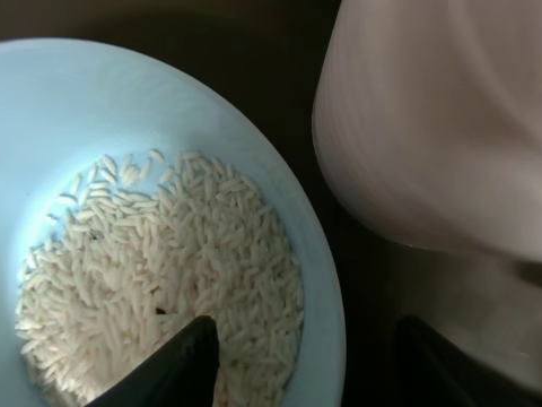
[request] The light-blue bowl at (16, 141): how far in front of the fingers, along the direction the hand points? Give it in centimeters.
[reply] 2.0 cm
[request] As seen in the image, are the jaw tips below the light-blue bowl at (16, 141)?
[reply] yes
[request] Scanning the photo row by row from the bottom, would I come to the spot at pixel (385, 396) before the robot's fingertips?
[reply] yes
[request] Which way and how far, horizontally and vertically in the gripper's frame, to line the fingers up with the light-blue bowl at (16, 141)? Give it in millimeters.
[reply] 74 mm left, then 46 mm up
